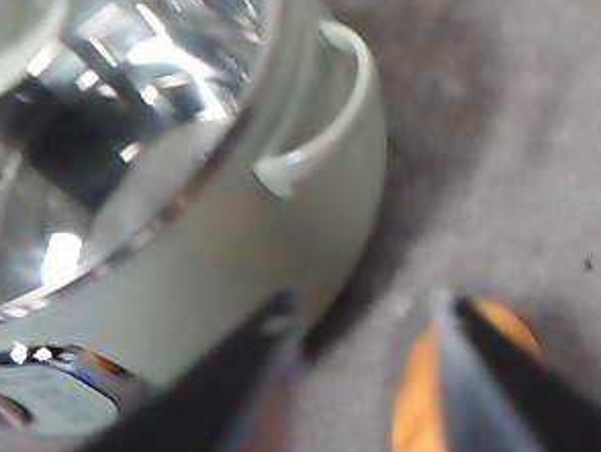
(1) Estimate the distance from the camera to the surface at (514, 234). Tell me briefly.
Solution: Its depth is about 42.5 cm.
(2) Which is closer to the camera if you compare the surface at (555, 209) and the surface at (197, 279)? Tell me briefly.
Solution: The surface at (197, 279) sits closer.
(3) For this image, determine the depth of the surface at (301, 440). Tell me briefly.
Solution: That's 42.5 cm.
(4) Along the viewing direction, how far away is the surface at (125, 215)? Tell me briefly.
Solution: Around 49.9 cm.
